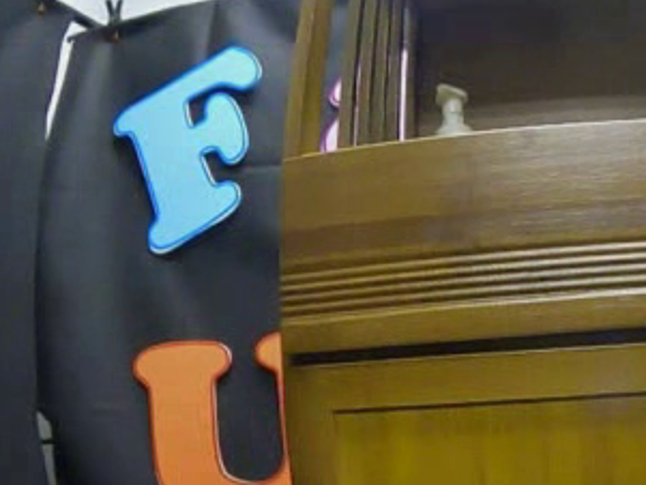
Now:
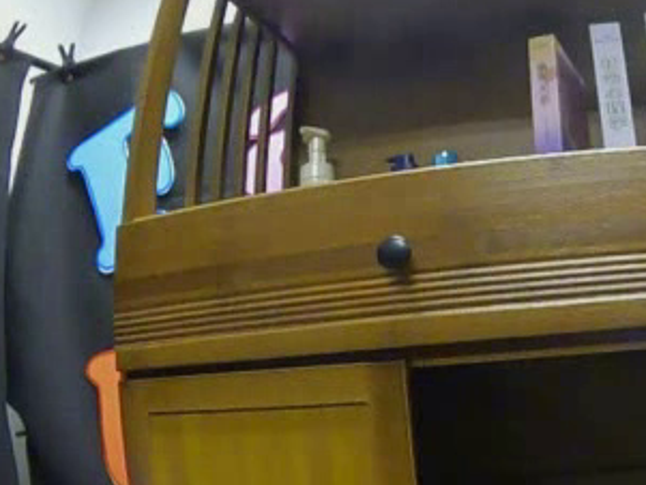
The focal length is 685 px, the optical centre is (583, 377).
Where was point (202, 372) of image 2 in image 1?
[418, 354]
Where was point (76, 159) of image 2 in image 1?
[123, 124]
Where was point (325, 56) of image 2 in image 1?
[446, 15]
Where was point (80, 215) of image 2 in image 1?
[129, 186]
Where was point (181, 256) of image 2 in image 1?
[392, 202]
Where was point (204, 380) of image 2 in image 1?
[421, 366]
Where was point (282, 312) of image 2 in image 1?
[547, 275]
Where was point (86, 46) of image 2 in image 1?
[135, 3]
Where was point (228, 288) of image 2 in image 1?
[463, 243]
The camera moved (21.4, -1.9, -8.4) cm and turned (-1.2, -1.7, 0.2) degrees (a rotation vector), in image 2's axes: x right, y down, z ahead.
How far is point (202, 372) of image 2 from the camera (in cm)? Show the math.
In image 1: (418, 354)
Lens distortion: too large to triangulate
Depth by eye ≈ 47.8 cm
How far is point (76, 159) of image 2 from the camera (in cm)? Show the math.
In image 1: (123, 124)
Lens distortion: too large to triangulate
Depth by eye ≈ 91.8 cm
